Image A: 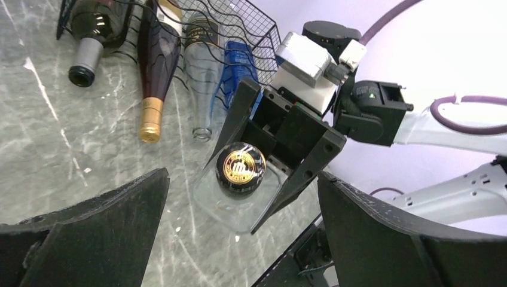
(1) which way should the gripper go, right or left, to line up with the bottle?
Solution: Left
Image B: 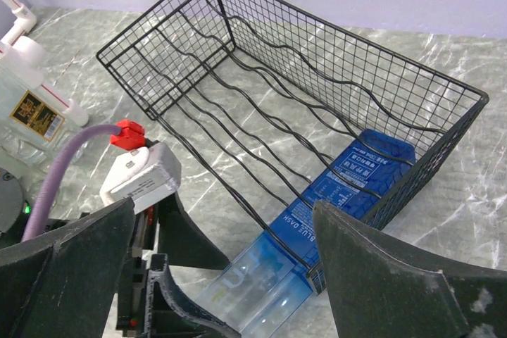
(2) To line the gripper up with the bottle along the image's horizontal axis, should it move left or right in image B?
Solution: Left
